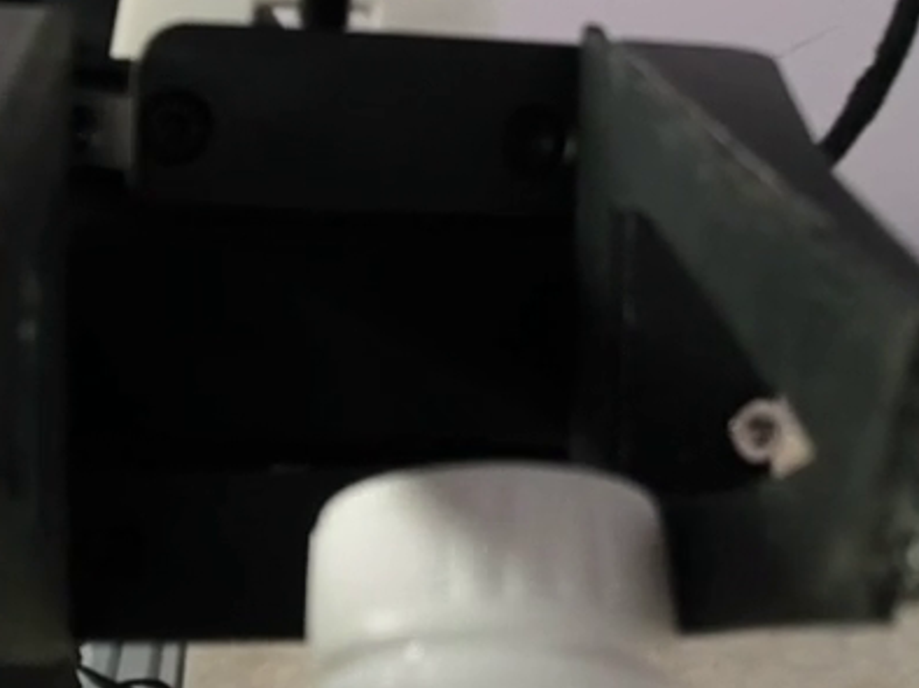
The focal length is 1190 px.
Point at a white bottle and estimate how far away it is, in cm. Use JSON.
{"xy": [488, 609], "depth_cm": 8.1}
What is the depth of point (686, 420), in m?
0.117
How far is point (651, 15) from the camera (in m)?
0.706
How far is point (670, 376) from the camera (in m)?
0.117
